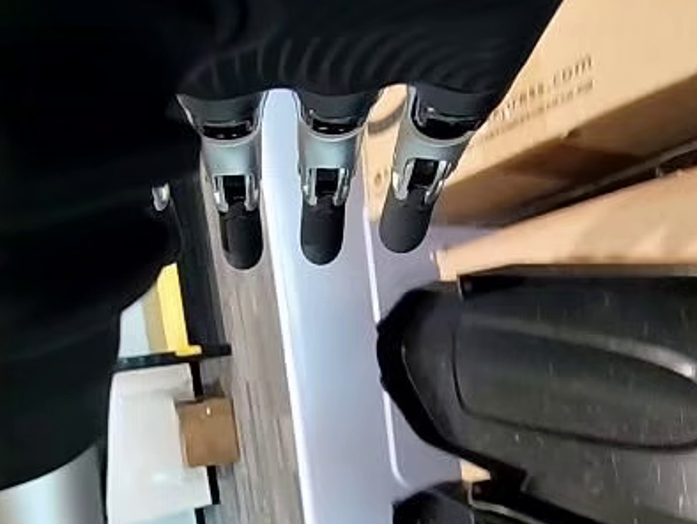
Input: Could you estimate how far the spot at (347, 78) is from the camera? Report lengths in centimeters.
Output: Roughly 8.7 centimeters
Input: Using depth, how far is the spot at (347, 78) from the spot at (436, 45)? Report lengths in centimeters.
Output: Roughly 1.3 centimeters
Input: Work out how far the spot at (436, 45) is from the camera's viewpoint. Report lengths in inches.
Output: Roughly 3.3 inches
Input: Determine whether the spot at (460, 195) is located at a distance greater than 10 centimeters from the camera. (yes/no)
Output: Yes
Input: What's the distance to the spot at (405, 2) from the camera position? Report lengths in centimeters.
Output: Roughly 7.4 centimeters
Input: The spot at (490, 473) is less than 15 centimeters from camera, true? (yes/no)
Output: No
